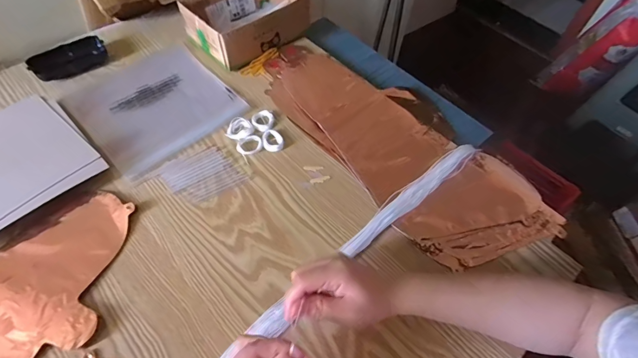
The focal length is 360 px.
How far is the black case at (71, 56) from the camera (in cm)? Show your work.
Edge pixels: (27, 69), (104, 43)
Physical size ≈ 12.8 cm
Size in pixels = √((104 - 27)² + (69 - 43)²) = 81 px
Depth = focal length · physical size / size in pixels = 360 · 12.8 / 81 = 56.9 cm
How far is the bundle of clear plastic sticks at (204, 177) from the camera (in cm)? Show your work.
Edge pixels: (169, 189), (233, 158)
Physical size ≈ 9.4 cm
Size in pixels = √((233 - 169)² + (189 - 158)²) = 71 px
Depth = focal length · physical size / size in pixels = 360 · 9.4 / 71 = 47.7 cm
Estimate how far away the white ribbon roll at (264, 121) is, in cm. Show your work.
Edge pixels: (253, 125), (273, 114)
Physical size ≈ 3.4 cm
Size in pixels = √((273 - 253)² + (125 - 114)²) = 23 px
Depth = focal length · physical size / size in pixels = 360 · 3.4 / 23 = 53.2 cm
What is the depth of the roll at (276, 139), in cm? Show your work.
Edge pixels: (272, 129), (272, 152)
Physical size ≈ 3.3 cm
Size in pixels = 152 - 129 = 23 px
Depth = focal length · physical size / size in pixels = 360 · 3.3 / 23 = 51.7 cm
